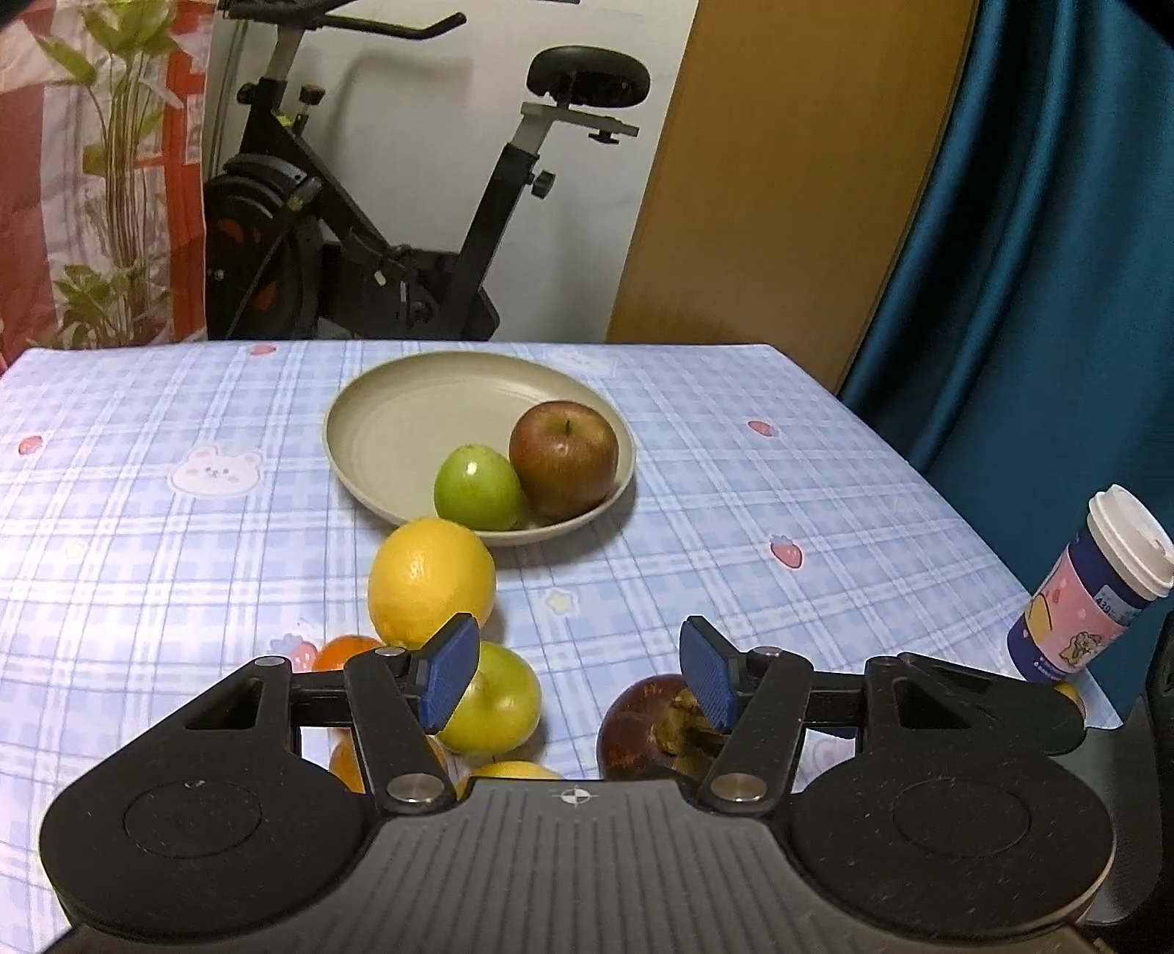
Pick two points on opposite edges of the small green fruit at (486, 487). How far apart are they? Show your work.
Physical span ≈ 4.3 cm
Endpoints: (434, 487), (520, 487)
Apparent span = 520 - 434 = 86 px
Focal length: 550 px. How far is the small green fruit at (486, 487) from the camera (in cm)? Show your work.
Depth = focal length * physical span / apparent span = 550 * 4.3 / 86 = 27.5 cm
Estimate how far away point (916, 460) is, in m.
0.576
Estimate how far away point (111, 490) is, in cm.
24.6
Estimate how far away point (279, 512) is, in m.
0.272
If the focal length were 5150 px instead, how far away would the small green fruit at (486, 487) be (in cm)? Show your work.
Depth = focal length * physical span / apparent span = 5150 * 4.3 / 86 = 257.5 cm
